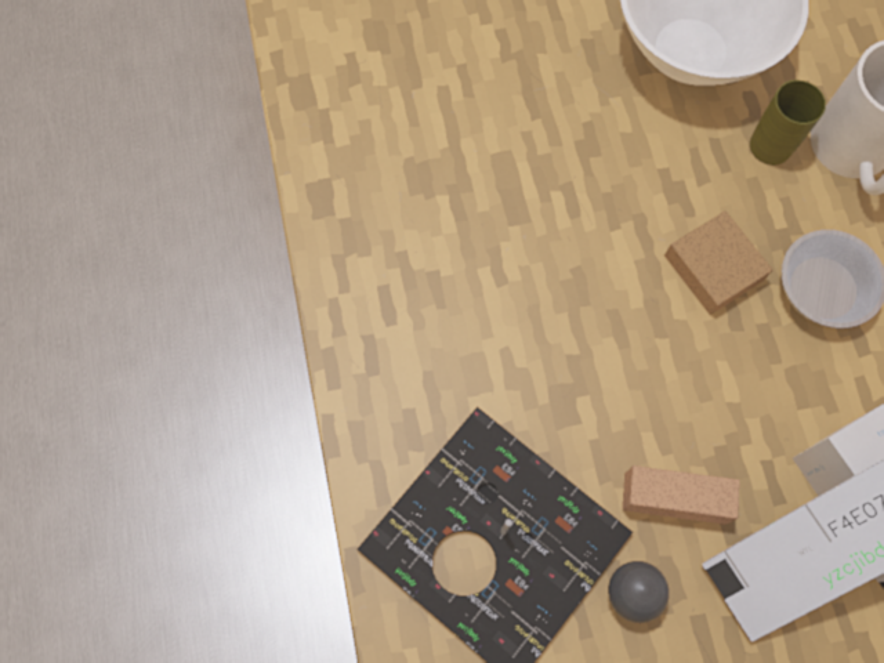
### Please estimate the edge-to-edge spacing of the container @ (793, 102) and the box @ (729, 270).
6.9 cm

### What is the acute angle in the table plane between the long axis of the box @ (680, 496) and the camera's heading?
86 degrees

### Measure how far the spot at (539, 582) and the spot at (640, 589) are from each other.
7.4 cm

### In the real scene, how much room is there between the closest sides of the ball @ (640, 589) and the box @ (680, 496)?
3.8 cm

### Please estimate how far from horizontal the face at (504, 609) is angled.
0 degrees

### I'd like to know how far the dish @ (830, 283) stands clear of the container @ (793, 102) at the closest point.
7.3 cm

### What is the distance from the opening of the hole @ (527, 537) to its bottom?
0.4 cm

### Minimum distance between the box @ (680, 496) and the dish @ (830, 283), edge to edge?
14.3 cm

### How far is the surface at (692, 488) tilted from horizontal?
0 degrees

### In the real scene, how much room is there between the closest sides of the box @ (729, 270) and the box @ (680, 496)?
13.6 cm

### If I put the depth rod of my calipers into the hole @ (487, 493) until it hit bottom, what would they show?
0.6 cm

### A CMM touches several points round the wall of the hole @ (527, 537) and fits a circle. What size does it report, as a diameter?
0.8 cm

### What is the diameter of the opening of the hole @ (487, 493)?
1.6 cm

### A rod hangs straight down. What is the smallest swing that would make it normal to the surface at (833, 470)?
90 degrees

